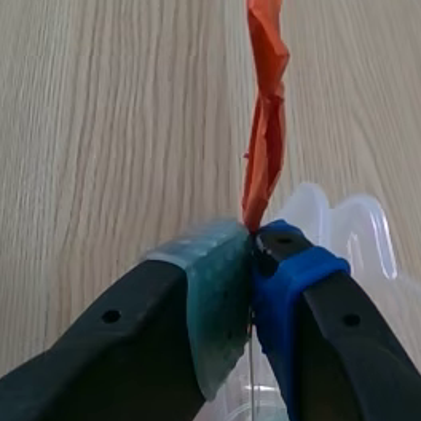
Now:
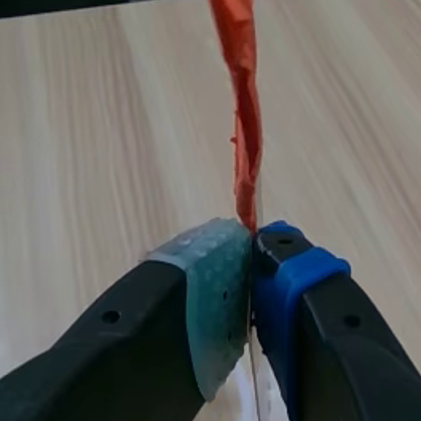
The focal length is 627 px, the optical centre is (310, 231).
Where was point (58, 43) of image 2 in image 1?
out of view
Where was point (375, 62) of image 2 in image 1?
out of view
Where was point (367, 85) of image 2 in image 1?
out of view
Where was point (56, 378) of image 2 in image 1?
on the gripper
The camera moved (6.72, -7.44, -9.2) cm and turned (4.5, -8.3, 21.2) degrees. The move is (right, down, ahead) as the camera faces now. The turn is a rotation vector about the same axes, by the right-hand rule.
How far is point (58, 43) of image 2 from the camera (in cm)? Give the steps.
Same point in image 1: out of view, so can't triangulate
Estimated depth: about 61.3 cm
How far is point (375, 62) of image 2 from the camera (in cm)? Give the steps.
Same point in image 1: out of view, so can't triangulate
Estimated depth: about 62.6 cm
